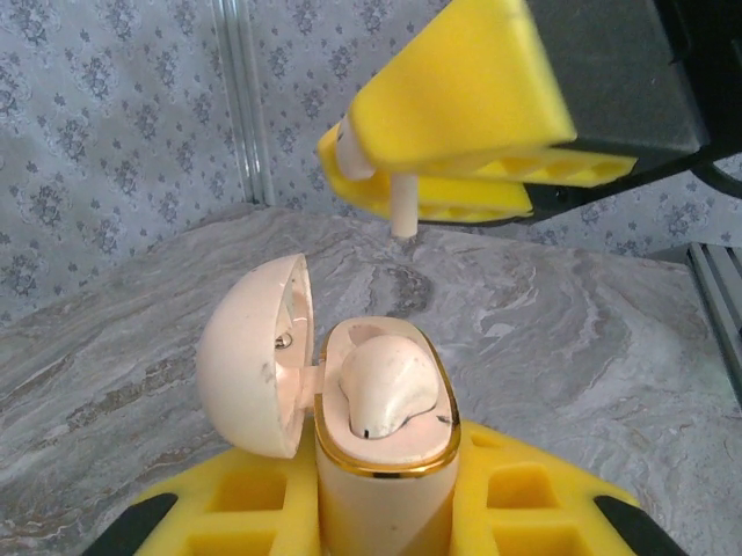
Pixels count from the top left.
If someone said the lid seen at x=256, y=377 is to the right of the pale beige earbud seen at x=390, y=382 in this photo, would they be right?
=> no
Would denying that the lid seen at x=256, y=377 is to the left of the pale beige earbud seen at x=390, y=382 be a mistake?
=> yes
